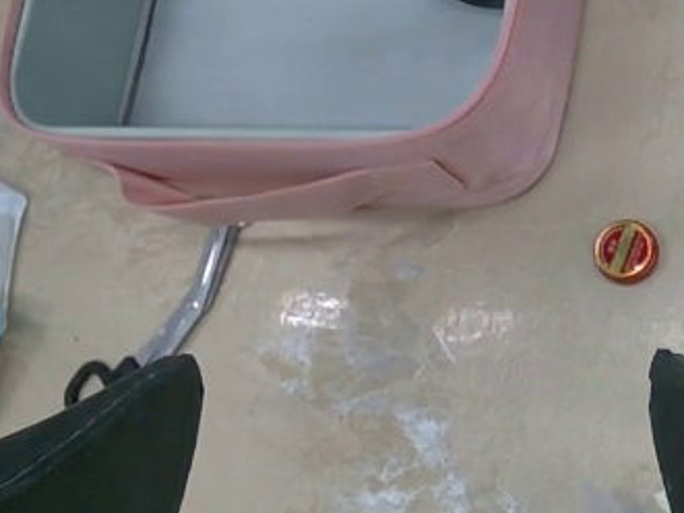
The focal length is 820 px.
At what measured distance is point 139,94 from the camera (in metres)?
0.461

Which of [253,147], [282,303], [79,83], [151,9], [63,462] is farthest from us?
[151,9]

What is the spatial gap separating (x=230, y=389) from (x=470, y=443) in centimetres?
12.5

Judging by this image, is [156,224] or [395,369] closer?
[395,369]

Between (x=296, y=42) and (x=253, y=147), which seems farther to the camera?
(x=296, y=42)

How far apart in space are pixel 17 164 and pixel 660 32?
14.50 inches

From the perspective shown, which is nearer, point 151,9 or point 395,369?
point 395,369

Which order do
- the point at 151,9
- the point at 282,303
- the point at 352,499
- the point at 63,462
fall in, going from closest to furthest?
the point at 63,462 < the point at 352,499 < the point at 282,303 < the point at 151,9

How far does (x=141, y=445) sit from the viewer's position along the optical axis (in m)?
0.123

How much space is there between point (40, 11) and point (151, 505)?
1.124ft

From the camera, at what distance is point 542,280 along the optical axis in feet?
1.115

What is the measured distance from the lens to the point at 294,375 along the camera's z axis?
1.267 feet

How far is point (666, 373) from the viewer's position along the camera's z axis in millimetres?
133

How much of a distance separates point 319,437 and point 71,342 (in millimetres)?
161

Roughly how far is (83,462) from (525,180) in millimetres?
269

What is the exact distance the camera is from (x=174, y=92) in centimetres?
44.9

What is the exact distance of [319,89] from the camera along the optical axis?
40.7 centimetres

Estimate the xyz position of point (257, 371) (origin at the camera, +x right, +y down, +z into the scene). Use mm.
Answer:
(-40, 55, 396)

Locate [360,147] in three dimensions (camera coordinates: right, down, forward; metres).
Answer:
(0.007, -0.040, 0.301)

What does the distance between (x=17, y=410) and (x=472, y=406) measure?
26.1 centimetres

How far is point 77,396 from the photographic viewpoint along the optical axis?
0.445m

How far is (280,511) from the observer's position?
374mm

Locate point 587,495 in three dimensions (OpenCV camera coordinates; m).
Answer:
(0.094, 0.092, 0.302)
